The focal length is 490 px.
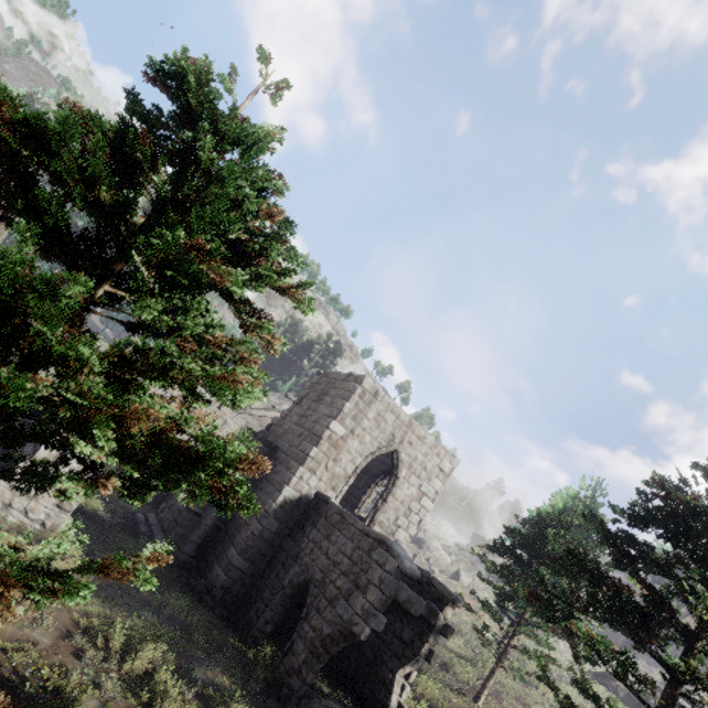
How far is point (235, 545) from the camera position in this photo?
1733 cm

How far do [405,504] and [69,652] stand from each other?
42.0 feet

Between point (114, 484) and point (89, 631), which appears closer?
point (114, 484)

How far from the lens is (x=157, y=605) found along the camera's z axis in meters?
14.3

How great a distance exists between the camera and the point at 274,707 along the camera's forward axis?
40.1 feet

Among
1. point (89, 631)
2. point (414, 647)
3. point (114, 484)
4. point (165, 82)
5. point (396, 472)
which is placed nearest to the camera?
point (165, 82)

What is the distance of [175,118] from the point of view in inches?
228

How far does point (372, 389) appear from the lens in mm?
19076

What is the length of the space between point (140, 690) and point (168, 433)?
873cm

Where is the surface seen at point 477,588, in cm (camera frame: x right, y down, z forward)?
(1330, 2591, 5529)

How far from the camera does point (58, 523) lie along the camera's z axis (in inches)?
592

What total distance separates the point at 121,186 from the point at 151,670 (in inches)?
432

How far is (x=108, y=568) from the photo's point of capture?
4.78m

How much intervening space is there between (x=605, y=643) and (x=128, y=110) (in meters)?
13.0

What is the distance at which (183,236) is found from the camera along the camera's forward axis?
5066 millimetres

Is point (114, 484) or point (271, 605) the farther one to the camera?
point (271, 605)

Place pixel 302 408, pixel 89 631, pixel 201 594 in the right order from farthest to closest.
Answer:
pixel 302 408 → pixel 201 594 → pixel 89 631

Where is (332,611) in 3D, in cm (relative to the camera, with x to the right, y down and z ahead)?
(-66, 711, 1348)

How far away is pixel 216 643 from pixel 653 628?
11275 mm

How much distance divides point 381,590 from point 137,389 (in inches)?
392

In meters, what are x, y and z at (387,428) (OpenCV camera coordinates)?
(1.22, 2.94, 19.46)

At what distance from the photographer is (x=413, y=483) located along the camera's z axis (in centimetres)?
2014

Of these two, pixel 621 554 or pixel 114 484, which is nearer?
pixel 114 484
